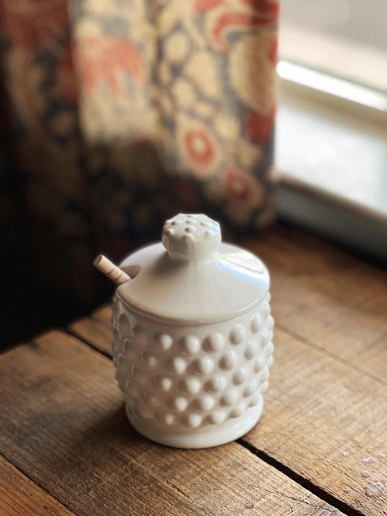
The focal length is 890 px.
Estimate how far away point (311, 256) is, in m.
0.769
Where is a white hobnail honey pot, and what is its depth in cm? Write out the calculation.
Position in the image: (192, 335)
Endpoints: (186, 216), (196, 447)
Size in pixels = √((196 - 186)² + (447 - 216)²) = 231 px
Actual size ≈ 13.5 cm
Depth = focal length × actual size / size in pixels = 890 × 13.5 / 231 = 52.0 cm
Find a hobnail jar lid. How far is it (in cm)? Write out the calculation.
Position in the image: (193, 275)
Endpoints: (121, 266), (268, 275)
Size in pixels = √((268 - 121)² + (275 - 266)²) = 147 px
Actual size ≈ 8.6 cm
Depth = focal length × actual size / size in pixels = 890 × 8.6 / 147 = 52.1 cm
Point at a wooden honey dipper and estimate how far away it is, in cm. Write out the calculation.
Position in the image: (111, 270)
Endpoints: (95, 258), (126, 281)
Size in pixels = √((126 - 95)² + (281 - 258)²) = 39 px
Actual size ≈ 2.2 cm
Depth = focal length × actual size / size in pixels = 890 × 2.2 / 39 = 50.2 cm
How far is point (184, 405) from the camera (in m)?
0.523
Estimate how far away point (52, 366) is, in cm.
62.7
